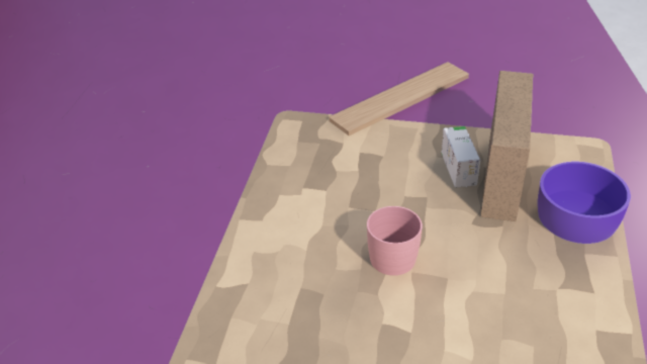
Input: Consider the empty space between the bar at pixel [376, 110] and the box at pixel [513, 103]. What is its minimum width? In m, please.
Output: 0.097
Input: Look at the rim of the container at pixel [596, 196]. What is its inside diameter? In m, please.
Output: 0.071
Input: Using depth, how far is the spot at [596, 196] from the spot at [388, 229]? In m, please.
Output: 0.203
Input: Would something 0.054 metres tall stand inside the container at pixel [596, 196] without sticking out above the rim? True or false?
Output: false
